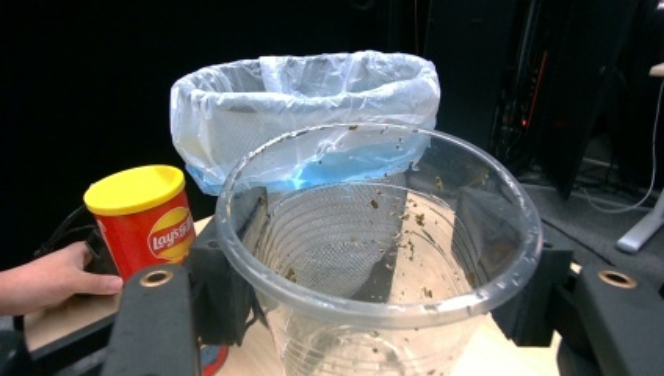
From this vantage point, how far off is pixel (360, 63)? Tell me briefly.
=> Seen from the camera, pixel (360, 63) lies at a depth of 406 millimeters.
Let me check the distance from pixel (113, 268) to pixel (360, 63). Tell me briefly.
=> The Euclidean distance from pixel (113, 268) to pixel (360, 63) measures 387 millimeters.
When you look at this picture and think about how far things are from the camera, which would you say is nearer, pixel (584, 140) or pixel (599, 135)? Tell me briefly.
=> Of the two, pixel (584, 140) and pixel (599, 135), the one nearest the camera is pixel (584, 140).
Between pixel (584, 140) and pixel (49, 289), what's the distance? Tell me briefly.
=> A straight line from pixel (584, 140) to pixel (49, 289) would be 1881 millimeters long.
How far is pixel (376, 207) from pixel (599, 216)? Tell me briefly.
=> distance from pixel (376, 207) to pixel (599, 216) is roughly 2012 millimeters
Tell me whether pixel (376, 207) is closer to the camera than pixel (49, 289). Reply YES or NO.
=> YES.
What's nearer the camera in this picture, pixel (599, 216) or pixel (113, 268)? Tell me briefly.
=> Of pixel (599, 216) and pixel (113, 268), the shallower in depth is pixel (113, 268).
